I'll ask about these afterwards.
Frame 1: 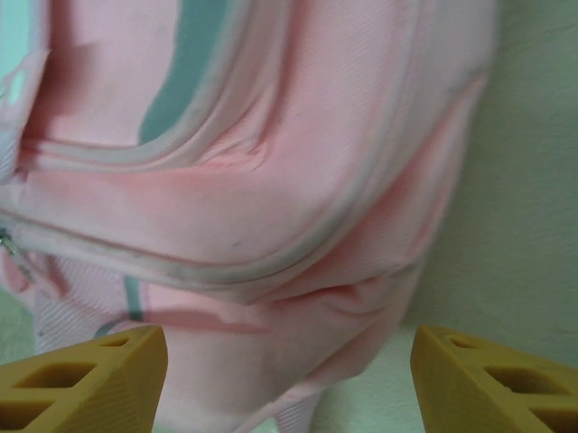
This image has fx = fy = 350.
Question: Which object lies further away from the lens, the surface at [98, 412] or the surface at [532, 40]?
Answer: surface at [532, 40]

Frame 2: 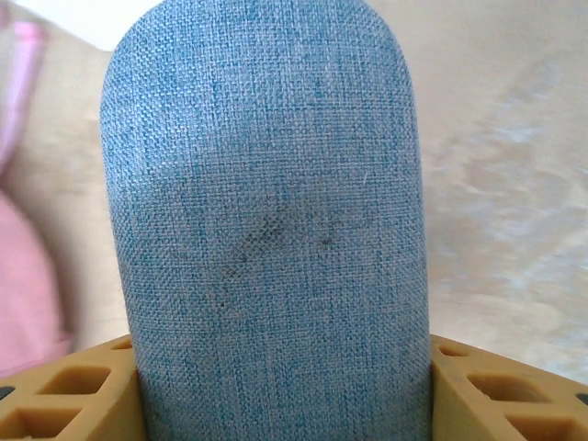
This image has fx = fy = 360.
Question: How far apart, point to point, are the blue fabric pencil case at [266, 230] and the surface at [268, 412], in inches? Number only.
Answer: 1.3

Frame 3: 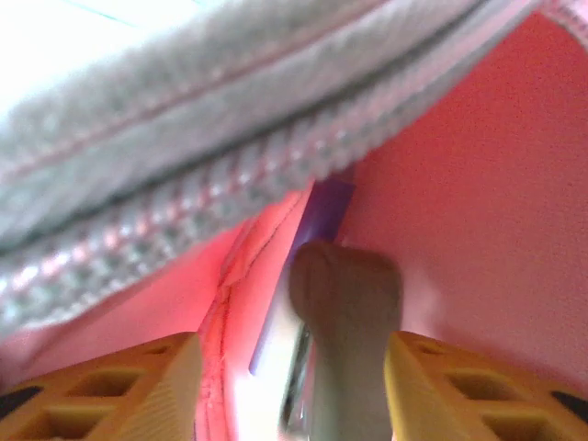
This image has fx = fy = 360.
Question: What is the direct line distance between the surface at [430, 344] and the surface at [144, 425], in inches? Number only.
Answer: 2.4

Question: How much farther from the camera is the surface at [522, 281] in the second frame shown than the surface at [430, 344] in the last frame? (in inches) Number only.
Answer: 3.0

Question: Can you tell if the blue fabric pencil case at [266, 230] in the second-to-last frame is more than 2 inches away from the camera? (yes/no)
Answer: yes

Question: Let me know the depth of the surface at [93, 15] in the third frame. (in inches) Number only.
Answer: 19.2

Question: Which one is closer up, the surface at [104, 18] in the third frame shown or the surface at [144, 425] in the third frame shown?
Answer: surface at [144, 425] in the third frame shown

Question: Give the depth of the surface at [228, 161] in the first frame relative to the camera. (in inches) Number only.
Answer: 4.2

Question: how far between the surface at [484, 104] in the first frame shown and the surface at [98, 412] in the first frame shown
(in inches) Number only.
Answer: 5.8

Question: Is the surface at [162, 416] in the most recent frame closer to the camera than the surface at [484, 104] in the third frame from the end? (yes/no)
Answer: yes

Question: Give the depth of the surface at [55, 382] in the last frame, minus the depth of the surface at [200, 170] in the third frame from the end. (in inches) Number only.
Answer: -1.7

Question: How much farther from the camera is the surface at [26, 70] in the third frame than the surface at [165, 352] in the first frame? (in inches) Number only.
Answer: 13.0

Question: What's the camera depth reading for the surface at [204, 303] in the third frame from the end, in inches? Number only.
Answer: 4.7

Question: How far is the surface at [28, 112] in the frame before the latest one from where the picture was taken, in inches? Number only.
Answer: 11.4

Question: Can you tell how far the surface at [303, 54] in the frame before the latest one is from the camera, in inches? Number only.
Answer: 2.4

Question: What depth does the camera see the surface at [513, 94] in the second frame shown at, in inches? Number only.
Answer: 6.4

